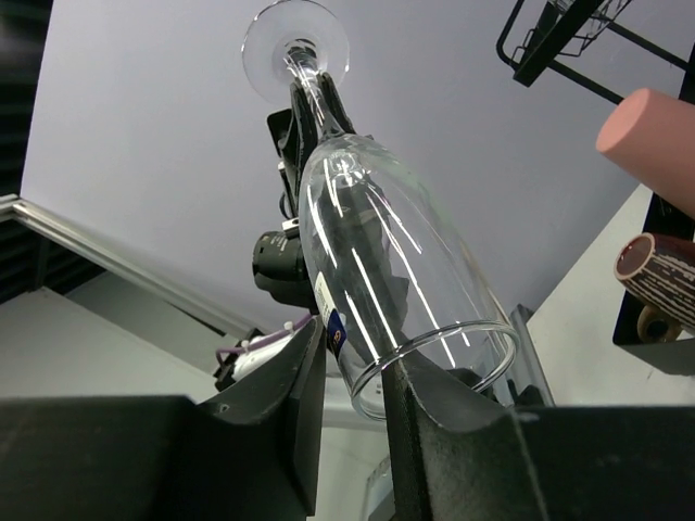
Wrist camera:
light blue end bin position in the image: no light blue end bin in this image
